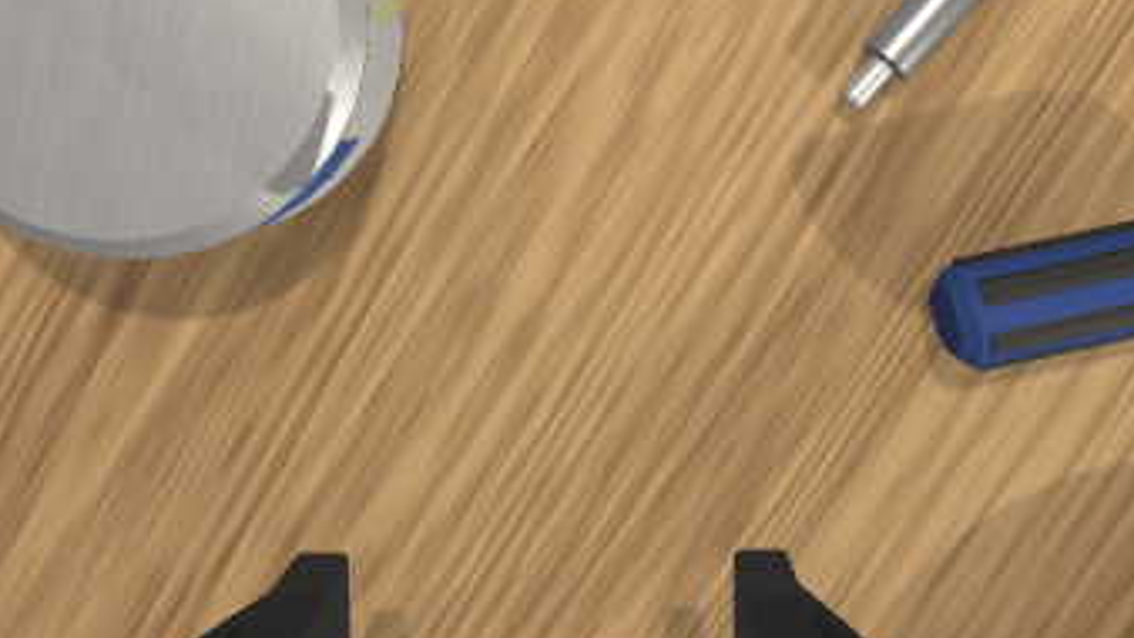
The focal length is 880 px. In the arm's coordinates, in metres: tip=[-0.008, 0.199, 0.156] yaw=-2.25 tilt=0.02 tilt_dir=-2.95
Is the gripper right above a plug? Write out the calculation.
Plug: pixel (937, 1)
Spot straight below the gripper: (565, 418)
Error right in the image ≈ 0.075 m
Error up in the image ≈ 0.089 m
Image right, in the arm's axes = (cos(yaw), sin(yaw)) = (cos(-2.25), sin(-2.25)) = (-0.628, -0.778)
Image up, in the arm's axes = (-sin(yaw), cos(yaw)) = (0.778, -0.628)
Move = error right · image right + error up · image up = 0.075 · (-0.628, -0.778) + 0.089 · (0.778, -0.628) = (0.022, -0.114) m
Goal = tip + move = (-0.008, 0.199) + (0.022, -0.114) = (0.014, 0.085) m
Distance to move = √(0.022² + (-0.114)²) = 0.116 m
Lined up (within 0.02 m)? 0.116 ≥ 0.02, so no
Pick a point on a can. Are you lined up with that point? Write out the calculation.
Can: pixel (125, 8)
Spot straight below the gripper: (565, 418)
Error right in the image ≈ -0.071 m
Error up in the image ≈ 0.085 m
Image right, in the arm's axes = (cos(yaw), sin(yaw)) = (cos(-2.25), sin(-2.25)) = (-0.628, -0.778)
Image up, in the arm's axes = (-sin(yaw), cos(yaw)) = (0.778, -0.628)
Move = error right · image right + error up · image up = -0.071 · (-0.628, -0.778) + 0.085 · (0.778, -0.628) = (0.111, 0.002) m
Goal = tip + move = (-0.008, 0.199) + (0.111, 0.002) = (0.103, 0.201) m
Distance to move = √(0.111² + 0.002²) = 0.111 m
Lined up (within 0.02 m)? 0.111 ≥ 0.02, so no
